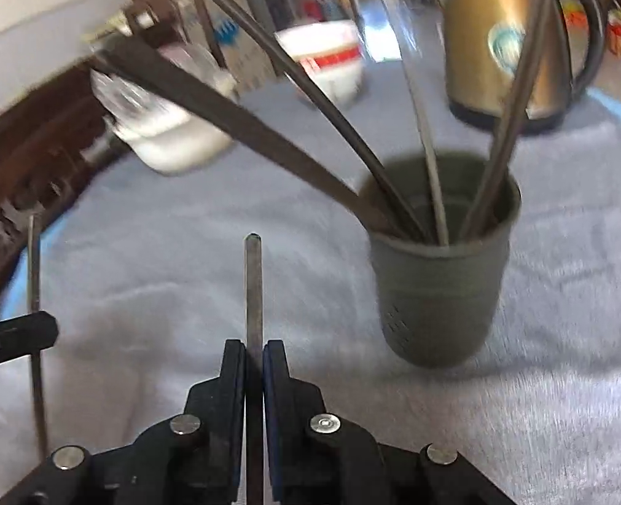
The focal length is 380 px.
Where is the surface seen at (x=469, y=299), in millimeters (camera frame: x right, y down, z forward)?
(75, 22, 166)

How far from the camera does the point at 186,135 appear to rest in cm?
44.3

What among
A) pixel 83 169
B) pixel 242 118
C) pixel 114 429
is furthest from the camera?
pixel 83 169

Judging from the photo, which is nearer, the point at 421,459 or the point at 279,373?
the point at 421,459

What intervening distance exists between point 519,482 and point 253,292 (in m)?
0.170

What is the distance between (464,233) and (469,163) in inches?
1.49

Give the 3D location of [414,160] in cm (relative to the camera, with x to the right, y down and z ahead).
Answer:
(5.7, -4.9, 19.5)

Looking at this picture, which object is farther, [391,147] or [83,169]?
[83,169]

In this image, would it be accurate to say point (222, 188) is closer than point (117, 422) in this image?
No

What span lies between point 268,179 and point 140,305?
194 mm

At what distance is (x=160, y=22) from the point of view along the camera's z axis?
737mm

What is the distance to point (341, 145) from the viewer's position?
0.426 m

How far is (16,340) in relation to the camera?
130 millimetres

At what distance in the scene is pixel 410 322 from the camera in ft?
0.620

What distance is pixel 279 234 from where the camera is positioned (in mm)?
335

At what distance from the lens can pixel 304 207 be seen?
35.5cm

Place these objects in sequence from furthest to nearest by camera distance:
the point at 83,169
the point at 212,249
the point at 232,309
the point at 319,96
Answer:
the point at 83,169
the point at 212,249
the point at 232,309
the point at 319,96

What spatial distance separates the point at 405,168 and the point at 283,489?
0.555ft

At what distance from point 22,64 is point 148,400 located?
1.821 metres

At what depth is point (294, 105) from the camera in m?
0.554

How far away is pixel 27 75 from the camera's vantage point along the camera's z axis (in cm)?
124.7

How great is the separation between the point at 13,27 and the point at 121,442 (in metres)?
1.931

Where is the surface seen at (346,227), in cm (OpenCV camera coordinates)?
(3.1, -2.1, 32.1)
